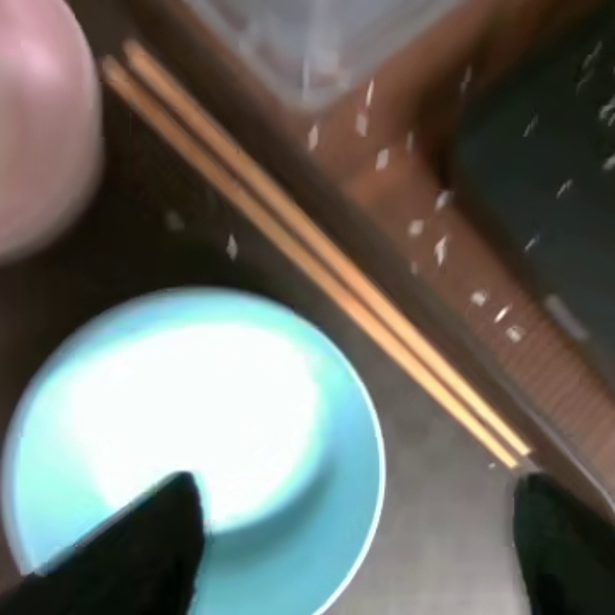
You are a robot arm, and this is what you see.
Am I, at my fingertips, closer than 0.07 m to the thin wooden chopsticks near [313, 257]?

No.

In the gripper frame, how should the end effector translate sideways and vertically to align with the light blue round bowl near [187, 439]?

Left 6.6 cm, down 7.3 cm.

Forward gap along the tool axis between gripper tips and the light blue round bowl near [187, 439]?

10.6 cm.

